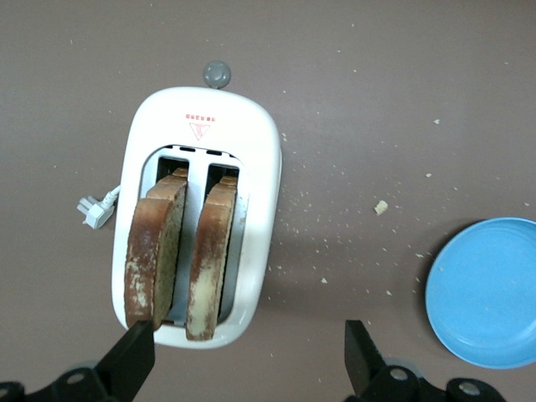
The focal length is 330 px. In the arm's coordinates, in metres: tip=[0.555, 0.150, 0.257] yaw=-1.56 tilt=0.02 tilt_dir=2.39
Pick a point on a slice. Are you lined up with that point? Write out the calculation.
Slice: pixel (207, 271)
Where the gripper would land: (260, 265)
Error right in the picture ~ -0.028 m
Error up in the picture ~ 0.019 m
Picture right, in the arm's axes = (cos(yaw), sin(yaw)) = (cos(-1.56), sin(-1.56)) = (0.011, -1.000)
Picture up, in the arm's axes = (-sin(yaw), cos(yaw)) = (1.000, 0.011)
Move = error right * picture right + error up * picture up = -0.028 * (0.011, -1.000) + 0.019 * (1.000, 0.011) = (0.019, 0.028) m
Goal = tip + move = (0.555, 0.150) + (0.019, 0.028) = (0.574, 0.178) m
Length of the move = sqrt(0.019**2 + 0.028**2) = 0.034 m
Lined up (within 0.02 m)? 0.034 >= 0.02, so no
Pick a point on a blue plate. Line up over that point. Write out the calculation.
Blue plate: pixel (481, 285)
Where the gripper would land: (260, 265)
Error right in the picture ~ 0.284 m
Error up in the picture ~ -0.079 m
Picture right, in the arm's axes = (cos(yaw), sin(yaw)) = (cos(-1.56), sin(-1.56)) = (0.011, -1.000)
Picture up, in the arm's axes = (-sin(yaw), cos(yaw)) = (1.000, 0.011)
Move = error right * picture right + error up * picture up = 0.284 * (0.011, -1.000) + (-0.079) * (1.000, 0.011) = (-0.076, -0.285) m
Goal = tip + move = (0.555, 0.150) + (-0.076, -0.285) = (0.479, -0.135) m
Length of the move = sqrt((-0.076)**2 + (-0.285)**2) = 0.295 m
Lined up before moving (within 0.02 m)? 0.295 >= 0.02, so no
